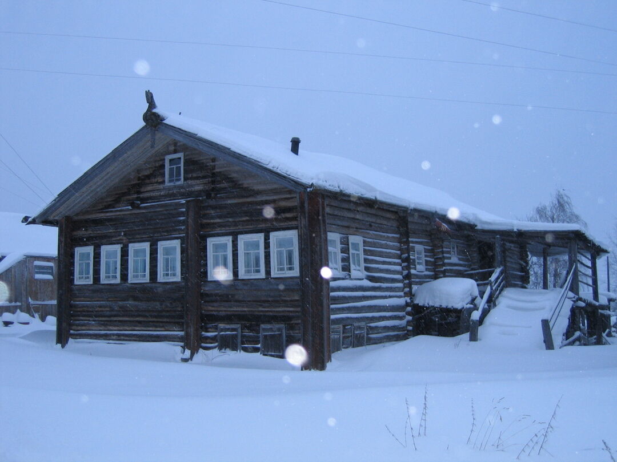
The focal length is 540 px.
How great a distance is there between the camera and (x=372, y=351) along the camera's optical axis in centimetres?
1456

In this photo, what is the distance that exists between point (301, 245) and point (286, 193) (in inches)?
60.7

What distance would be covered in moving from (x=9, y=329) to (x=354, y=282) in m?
19.4

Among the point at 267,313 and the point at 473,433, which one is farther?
the point at 267,313

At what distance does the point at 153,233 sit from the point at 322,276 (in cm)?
622

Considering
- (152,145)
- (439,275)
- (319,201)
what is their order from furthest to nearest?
1. (439,275)
2. (152,145)
3. (319,201)

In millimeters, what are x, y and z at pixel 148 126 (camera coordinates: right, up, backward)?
(-4588, 3012, -15602)

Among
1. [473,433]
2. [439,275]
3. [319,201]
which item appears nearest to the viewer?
[473,433]

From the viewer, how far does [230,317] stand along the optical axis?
14766 mm

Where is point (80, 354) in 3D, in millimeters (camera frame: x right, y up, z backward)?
(-6951, -3776, -16578)

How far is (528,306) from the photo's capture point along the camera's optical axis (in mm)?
17219

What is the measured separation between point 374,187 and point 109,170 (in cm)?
807

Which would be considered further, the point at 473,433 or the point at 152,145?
the point at 152,145

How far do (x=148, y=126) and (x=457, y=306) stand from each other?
35.3 feet

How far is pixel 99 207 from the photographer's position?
17812mm

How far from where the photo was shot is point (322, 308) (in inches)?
516

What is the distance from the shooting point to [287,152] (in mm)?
16750

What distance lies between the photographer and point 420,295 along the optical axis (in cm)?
1822

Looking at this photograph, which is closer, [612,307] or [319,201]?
[319,201]

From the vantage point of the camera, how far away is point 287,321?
13820mm

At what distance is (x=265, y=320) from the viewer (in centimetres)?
1418

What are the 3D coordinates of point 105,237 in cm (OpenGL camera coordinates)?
(-661, -21, -1772)

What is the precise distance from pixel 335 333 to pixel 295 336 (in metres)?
1.26
